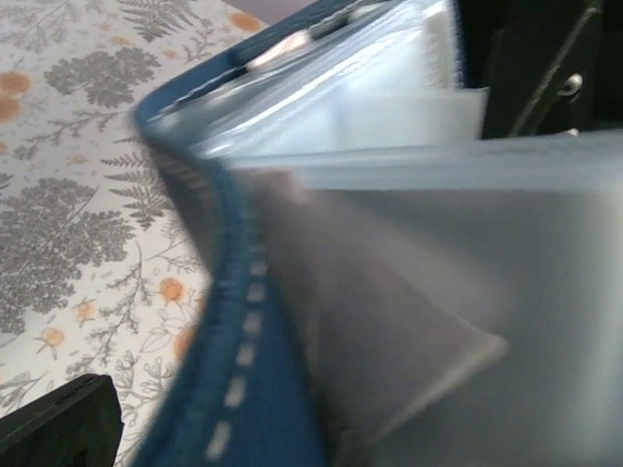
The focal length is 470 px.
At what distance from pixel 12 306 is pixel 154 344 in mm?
105

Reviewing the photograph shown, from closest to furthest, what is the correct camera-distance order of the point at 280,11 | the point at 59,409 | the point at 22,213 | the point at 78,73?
the point at 59,409, the point at 22,213, the point at 78,73, the point at 280,11

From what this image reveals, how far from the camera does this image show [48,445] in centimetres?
7.6

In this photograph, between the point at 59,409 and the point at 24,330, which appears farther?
the point at 24,330

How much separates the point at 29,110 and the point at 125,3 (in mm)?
239

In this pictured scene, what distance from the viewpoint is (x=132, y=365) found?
14.04 inches

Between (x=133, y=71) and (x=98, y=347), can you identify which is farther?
(x=133, y=71)

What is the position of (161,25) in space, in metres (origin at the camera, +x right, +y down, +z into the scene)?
(-0.195, -0.272, 0.620)

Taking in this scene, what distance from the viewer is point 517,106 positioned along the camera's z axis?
0.373ft

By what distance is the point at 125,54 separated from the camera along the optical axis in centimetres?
56.1

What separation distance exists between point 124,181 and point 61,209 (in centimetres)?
6.3

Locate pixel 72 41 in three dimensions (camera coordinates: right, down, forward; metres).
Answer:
(-0.272, -0.218, 0.543)

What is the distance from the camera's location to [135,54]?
0.567 meters

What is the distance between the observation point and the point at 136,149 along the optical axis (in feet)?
1.577

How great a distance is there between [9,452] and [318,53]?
0.078 m

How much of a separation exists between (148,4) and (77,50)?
147mm

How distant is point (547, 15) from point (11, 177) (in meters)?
0.439

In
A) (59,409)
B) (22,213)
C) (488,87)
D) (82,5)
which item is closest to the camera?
(59,409)

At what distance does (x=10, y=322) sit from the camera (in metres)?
0.347

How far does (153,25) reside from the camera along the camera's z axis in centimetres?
61.2

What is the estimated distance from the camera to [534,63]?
114 millimetres

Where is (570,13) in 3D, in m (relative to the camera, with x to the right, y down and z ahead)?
(0.063, -0.054, 0.112)

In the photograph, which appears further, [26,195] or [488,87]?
[26,195]
